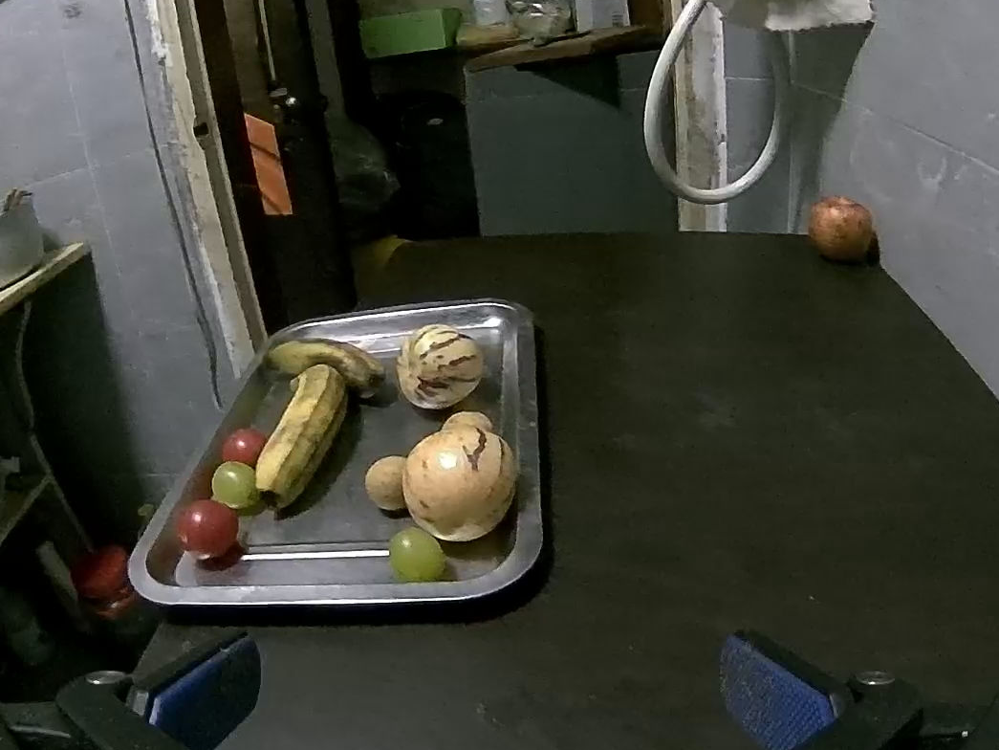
Q1. In image terms, which way, right or left, should the gripper shift to go from the large tan fruit at (x=463, y=472) over to the red tomato at (x=207, y=528)?
A. right
B. left
A1. B

Q2. If a robot told to pick up whichever of the red tomato at (x=207, y=528) or the small round brown fruit at (x=840, y=226) is on the left grabbed the wrong one, which did it grab?
A. the red tomato
B. the small round brown fruit
A2. B

Q3. To bring the large tan fruit at (x=463, y=472) horizontally closer to the small round brown fruit at (x=840, y=226), is moving it leftward in the image the wrong way?
A. no
B. yes
A3. B

Q4. If the lens is focused on the red tomato at (x=207, y=528), should I tell the photographer to turn the focus farther or nearer to sharpen the small round brown fruit at (x=840, y=226)?
A. nearer
B. farther
A4. B

